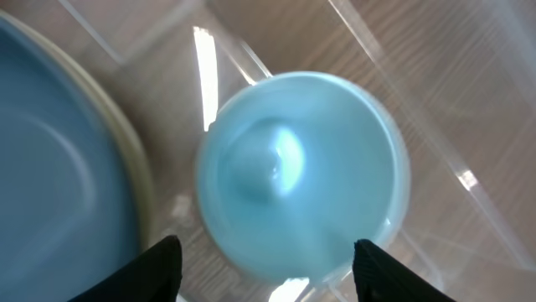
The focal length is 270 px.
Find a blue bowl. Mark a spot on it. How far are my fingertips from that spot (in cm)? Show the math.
Where the fingertips would meet: at (266, 248), depth: about 9.5 cm
Blue bowl: at (304, 163), depth: about 18.5 cm
Forward = object depth - fingertip depth = 18.5 - 9.5 = 9.0 cm
Right of the fingertips: about 2.5 cm
Down from the fingertips: about -2.6 cm
Straight-line distance = sqrt(forward^2 + right^2 + down^2) = sqrt(9.0^2 + 2.5^2 + (-2.6)^2) = 9.7 cm
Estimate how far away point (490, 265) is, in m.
0.227
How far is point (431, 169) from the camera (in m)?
0.211
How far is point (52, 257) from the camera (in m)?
0.164
